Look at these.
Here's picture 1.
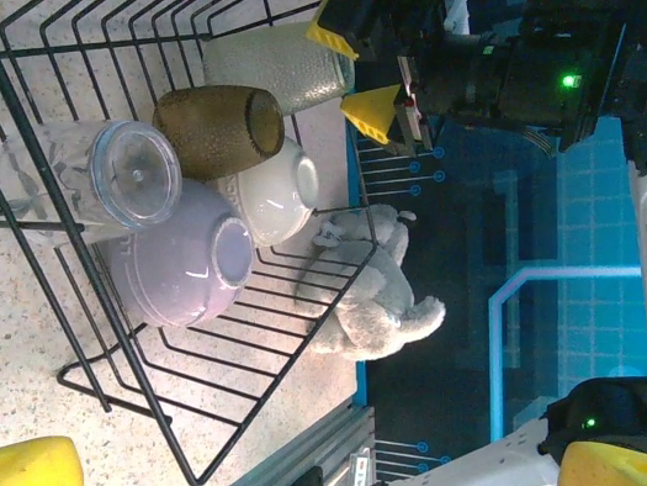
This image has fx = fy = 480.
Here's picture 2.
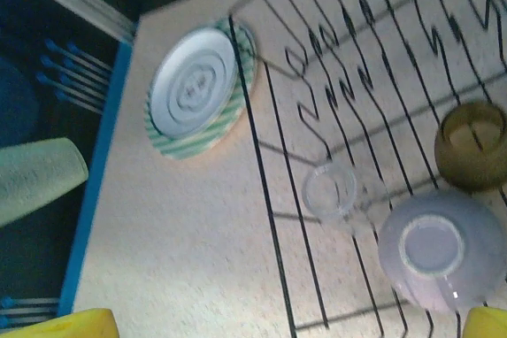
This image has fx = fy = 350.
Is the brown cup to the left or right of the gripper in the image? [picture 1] left
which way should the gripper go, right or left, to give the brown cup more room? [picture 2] left
